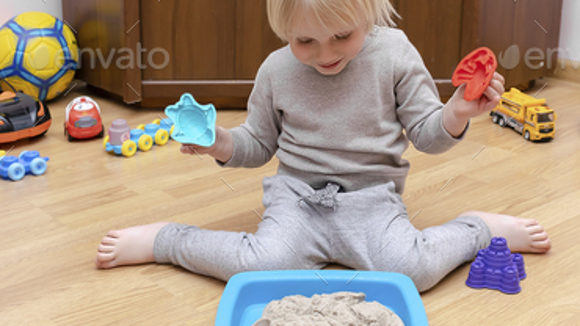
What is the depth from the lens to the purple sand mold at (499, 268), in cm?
103.8
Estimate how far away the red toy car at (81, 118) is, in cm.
168.0
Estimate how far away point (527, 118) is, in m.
1.737
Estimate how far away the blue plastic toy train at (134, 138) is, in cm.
161.6
